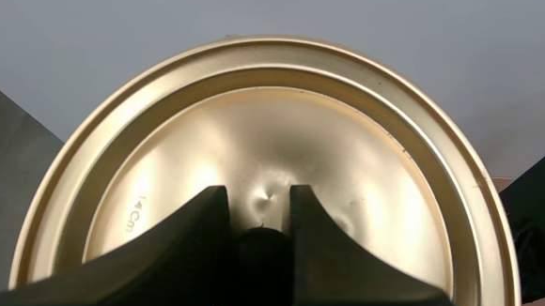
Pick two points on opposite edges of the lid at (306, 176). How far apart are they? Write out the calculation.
Physical span ~ 15.4 cm
Edge pixels: (60, 152), (496, 196)
Span in the image = sqrt((496 - 60)**2 + (196 - 152)**2) = 438 px
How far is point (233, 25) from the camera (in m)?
0.342
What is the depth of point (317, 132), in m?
0.146
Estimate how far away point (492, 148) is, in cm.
48.2
